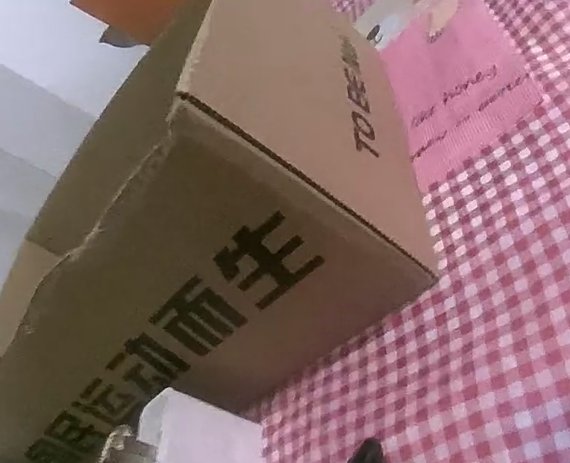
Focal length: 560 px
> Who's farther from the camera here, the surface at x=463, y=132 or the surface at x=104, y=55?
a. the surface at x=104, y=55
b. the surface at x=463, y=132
a.
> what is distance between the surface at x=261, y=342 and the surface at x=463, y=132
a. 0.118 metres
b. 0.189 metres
a.
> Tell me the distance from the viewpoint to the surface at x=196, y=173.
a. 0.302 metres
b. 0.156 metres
b.
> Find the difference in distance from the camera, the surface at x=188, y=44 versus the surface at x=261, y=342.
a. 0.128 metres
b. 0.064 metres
a.
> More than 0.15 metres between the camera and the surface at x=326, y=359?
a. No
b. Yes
b.
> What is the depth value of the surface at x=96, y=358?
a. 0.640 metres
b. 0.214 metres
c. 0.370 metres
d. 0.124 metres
b.
